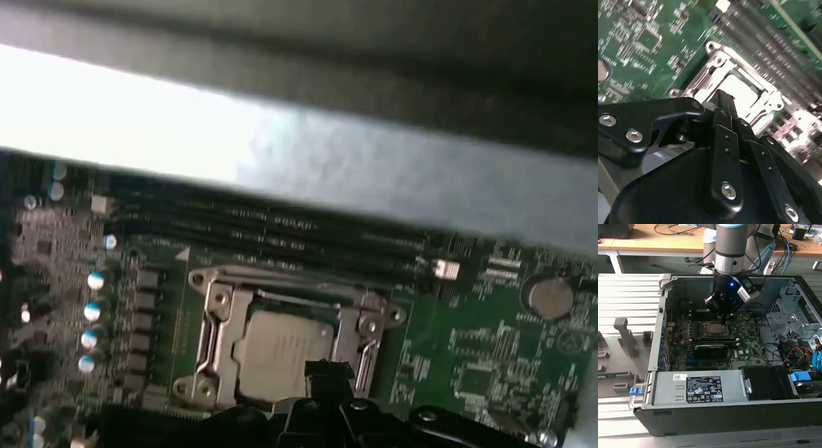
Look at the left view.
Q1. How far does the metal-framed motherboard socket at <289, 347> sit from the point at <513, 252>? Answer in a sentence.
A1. They're about 113 mm apart.

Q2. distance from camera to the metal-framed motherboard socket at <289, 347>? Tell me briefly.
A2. 181 mm from the camera.

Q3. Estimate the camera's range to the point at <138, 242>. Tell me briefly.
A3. Depth: 186 mm.

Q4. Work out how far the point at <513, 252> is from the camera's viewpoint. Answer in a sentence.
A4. The camera is 180 mm from the point at <513, 252>.

